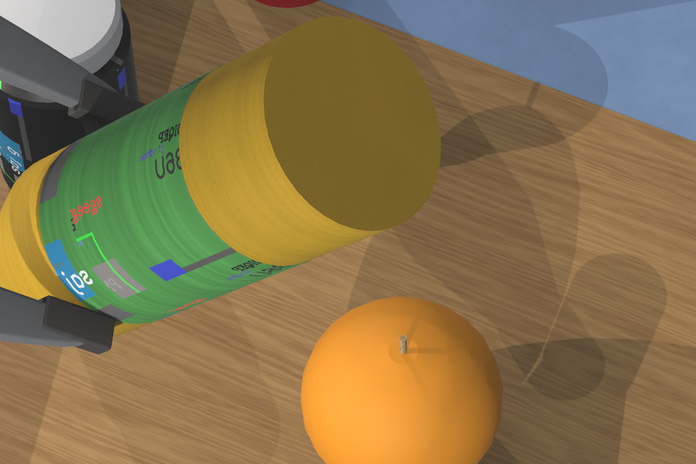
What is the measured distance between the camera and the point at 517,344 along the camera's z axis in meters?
1.016

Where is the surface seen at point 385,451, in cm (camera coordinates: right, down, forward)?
(1.4, 8.3, 92.7)

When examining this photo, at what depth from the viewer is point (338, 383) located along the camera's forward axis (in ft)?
3.058

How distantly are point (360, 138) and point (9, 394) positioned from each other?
38.2 centimetres

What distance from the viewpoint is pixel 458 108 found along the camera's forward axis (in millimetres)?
1079

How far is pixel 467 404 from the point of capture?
0.931 m

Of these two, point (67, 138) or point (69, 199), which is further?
point (67, 138)

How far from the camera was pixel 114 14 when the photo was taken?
97.3 cm

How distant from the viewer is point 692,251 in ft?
3.410

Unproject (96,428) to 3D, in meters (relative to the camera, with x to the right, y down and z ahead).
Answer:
(-0.102, 0.080, 0.995)

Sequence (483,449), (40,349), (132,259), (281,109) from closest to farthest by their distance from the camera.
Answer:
(281,109) < (132,259) < (483,449) < (40,349)

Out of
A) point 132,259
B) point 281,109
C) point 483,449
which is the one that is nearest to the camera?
point 281,109

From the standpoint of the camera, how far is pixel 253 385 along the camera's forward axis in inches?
39.60

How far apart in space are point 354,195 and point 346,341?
0.950 ft

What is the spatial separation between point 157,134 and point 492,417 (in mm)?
298

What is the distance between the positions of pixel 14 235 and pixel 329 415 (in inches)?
8.88

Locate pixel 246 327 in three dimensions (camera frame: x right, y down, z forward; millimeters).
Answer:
(-42, 40, 1020)

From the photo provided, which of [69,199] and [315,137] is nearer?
[315,137]

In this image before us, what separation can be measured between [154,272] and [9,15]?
29.8cm

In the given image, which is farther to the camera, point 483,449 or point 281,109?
point 483,449

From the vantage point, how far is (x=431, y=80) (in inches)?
42.81

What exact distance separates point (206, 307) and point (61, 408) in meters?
0.075

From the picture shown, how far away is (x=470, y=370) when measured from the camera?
93.5 centimetres
